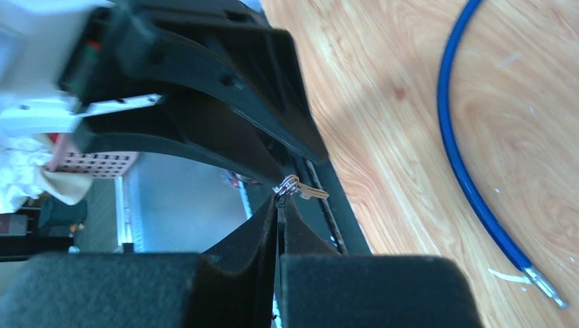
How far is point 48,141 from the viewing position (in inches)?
25.74

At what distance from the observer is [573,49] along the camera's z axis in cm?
25.7

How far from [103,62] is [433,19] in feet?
1.133

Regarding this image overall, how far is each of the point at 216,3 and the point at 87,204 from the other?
13.612 ft

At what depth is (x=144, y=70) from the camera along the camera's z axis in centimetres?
11.8

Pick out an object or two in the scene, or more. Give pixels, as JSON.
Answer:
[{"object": "blue cable", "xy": [457, 163]}]

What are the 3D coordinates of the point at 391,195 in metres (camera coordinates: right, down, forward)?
(0.111, 0.034, 0.340)

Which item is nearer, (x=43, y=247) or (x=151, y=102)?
(x=151, y=102)

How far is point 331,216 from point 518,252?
205 mm

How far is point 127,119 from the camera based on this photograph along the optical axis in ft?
0.490

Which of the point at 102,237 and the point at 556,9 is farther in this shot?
the point at 102,237

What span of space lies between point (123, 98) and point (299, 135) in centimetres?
8.7

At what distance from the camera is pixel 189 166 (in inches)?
24.60

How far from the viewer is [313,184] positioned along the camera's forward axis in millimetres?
420

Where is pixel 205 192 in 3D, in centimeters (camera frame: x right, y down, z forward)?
(-15.3, 5.3, 57.2)

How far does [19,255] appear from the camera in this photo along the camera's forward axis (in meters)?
3.514

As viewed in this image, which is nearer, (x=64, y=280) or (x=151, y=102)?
(x=64, y=280)

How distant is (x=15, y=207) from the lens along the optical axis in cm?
72.8
